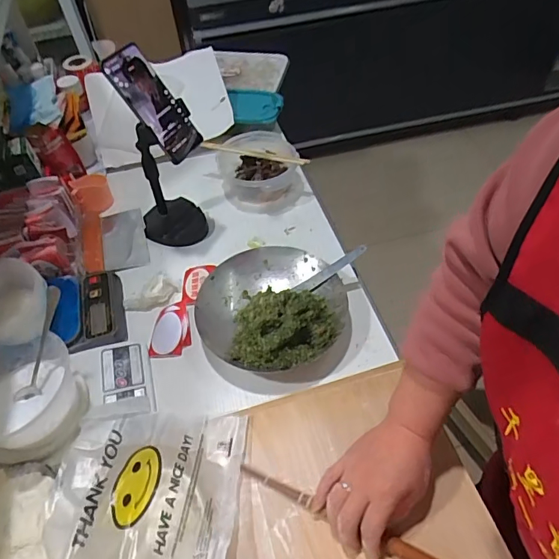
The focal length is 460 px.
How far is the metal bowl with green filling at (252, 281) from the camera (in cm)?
68.7
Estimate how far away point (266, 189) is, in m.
0.86
